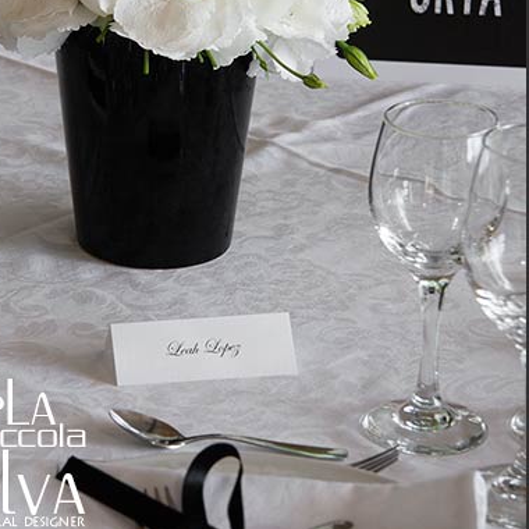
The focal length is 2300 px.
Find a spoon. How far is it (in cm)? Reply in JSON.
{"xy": [178, 439], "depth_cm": 117.8}
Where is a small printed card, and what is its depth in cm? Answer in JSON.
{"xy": [203, 348], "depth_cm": 126.0}
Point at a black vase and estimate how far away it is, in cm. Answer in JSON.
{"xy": [152, 149], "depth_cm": 133.3}
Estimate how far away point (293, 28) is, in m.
1.27
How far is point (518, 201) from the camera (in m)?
1.10
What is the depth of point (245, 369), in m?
1.25
